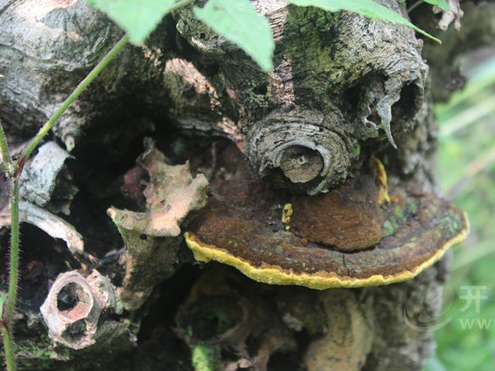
the dead bark piece at (156, 225) depth estimate (millimetres) = 384
measured depth of the bracket fungus at (324, 229) (millimetres) = 401
the point at (387, 74) distance from viewpoint (millimetres) = 381
the leaf stem at (12, 257) distance to camera (millimetres) = 353
camera depth of the point at (385, 256) (millimetres) = 399
